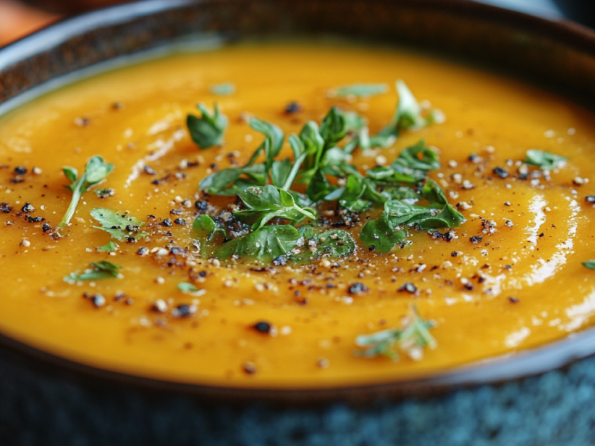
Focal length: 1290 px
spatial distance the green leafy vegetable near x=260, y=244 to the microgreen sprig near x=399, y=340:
41 mm
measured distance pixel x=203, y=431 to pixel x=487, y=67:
160 mm
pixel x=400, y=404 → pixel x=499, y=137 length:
114 mm
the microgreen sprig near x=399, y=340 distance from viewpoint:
215 mm
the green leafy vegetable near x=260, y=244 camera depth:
244 mm
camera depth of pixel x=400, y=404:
188 mm
